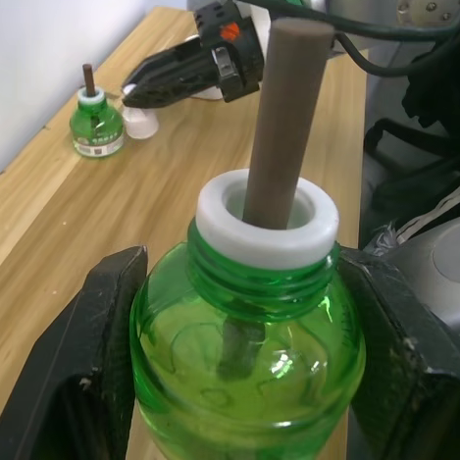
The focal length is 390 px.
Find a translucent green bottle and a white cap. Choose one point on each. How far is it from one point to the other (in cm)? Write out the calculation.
Translucent green bottle: pixel (96, 124), depth: about 31.9 cm
White cap: pixel (299, 246), depth: about 5.8 cm
Offset in the image plane: about 13.2 cm
Depth offset = 31.9 - 5.8 = 26.1 cm
Distance = sqrt(offset in the image plane^2 + depth offset^2) = sqrt(13.2^2 + 26.1^2) = 29.2 cm
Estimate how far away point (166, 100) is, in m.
0.309
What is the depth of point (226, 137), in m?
0.351
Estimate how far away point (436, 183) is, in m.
0.937
